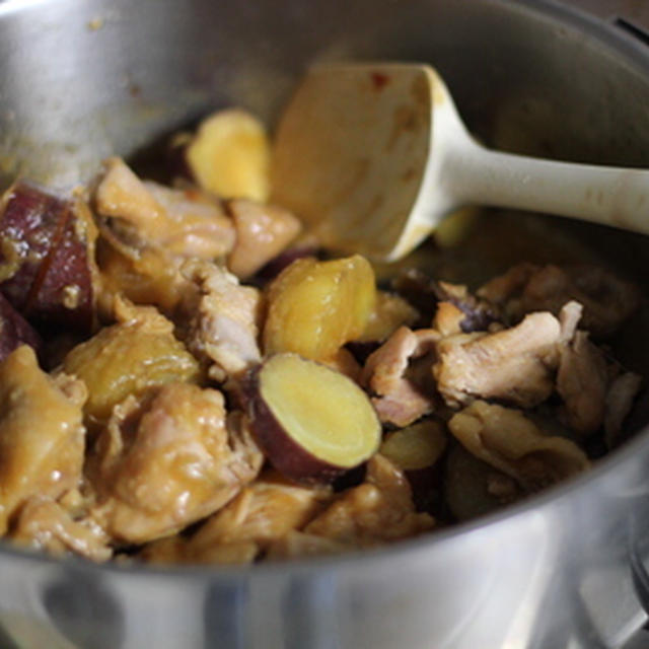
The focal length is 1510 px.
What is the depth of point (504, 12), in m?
0.558
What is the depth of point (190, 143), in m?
0.599
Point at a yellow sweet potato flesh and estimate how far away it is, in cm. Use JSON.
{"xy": [129, 362], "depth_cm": 47.3}
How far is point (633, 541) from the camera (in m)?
0.419
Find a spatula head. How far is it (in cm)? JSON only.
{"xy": [357, 154], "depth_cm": 59.0}
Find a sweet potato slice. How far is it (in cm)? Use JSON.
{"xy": [310, 419], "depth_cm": 44.7}
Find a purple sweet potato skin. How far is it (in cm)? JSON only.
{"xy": [65, 282], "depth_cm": 51.0}
